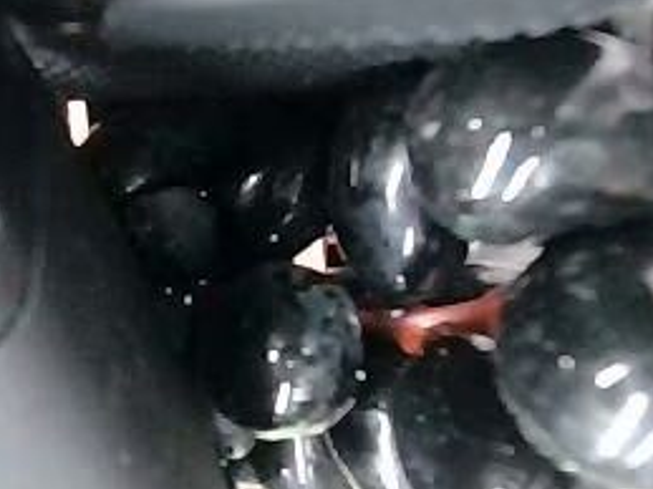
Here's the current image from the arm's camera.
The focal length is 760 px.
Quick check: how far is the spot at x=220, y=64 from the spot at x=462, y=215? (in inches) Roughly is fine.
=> My estimate is 1 in.
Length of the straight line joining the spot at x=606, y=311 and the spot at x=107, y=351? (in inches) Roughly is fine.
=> roughly 2 in
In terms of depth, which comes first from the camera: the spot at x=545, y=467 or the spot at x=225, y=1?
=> That's the spot at x=225, y=1.
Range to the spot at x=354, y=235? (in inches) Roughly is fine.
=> Around 4 in.
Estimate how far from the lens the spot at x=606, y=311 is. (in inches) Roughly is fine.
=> Maybe 3 in.
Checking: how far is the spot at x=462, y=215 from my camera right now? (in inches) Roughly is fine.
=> Estimated at 3 in.
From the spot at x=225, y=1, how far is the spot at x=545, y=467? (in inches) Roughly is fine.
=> Just about 2 in.
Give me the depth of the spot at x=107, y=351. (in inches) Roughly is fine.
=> Looks like 3 in.
